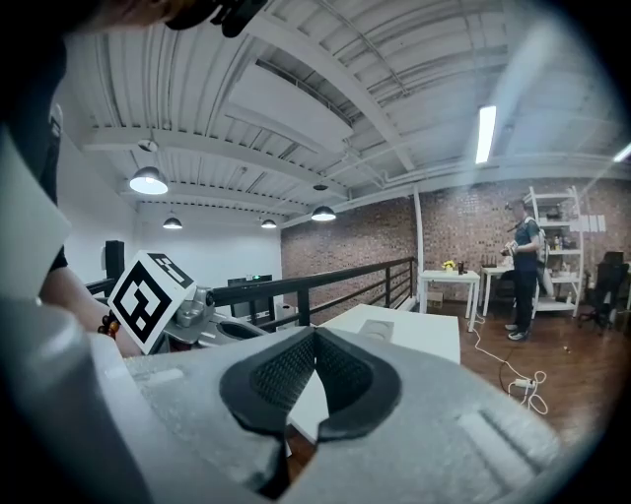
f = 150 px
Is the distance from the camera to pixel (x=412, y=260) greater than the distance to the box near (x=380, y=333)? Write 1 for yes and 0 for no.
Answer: 1
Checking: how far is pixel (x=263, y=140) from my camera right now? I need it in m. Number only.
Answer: 1.76
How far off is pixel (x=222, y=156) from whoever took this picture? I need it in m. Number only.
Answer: 1.62
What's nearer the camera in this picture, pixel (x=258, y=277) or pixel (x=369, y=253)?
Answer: pixel (x=369, y=253)
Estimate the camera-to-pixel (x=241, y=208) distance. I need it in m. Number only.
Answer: 4.43
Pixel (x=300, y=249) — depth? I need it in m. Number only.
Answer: 5.02
